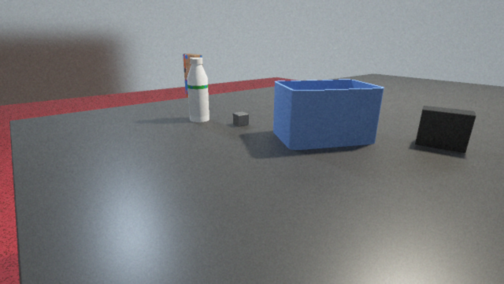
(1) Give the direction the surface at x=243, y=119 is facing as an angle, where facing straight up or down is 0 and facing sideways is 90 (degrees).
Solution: About 89 degrees.
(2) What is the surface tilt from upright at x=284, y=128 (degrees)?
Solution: About 0 degrees.
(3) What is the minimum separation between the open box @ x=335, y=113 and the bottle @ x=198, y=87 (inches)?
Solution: About 7.4 in.
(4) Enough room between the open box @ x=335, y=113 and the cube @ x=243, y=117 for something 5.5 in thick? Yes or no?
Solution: No.
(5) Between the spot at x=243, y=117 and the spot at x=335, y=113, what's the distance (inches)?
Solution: About 9.3 in.
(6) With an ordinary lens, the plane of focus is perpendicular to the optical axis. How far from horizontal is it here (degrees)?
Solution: About 70 degrees.
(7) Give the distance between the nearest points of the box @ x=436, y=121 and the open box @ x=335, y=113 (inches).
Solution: About 3.1 in.
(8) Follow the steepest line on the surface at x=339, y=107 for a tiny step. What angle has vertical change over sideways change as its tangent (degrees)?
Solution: About 90 degrees.
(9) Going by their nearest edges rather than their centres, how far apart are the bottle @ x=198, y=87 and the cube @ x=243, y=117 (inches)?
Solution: About 2.9 in.
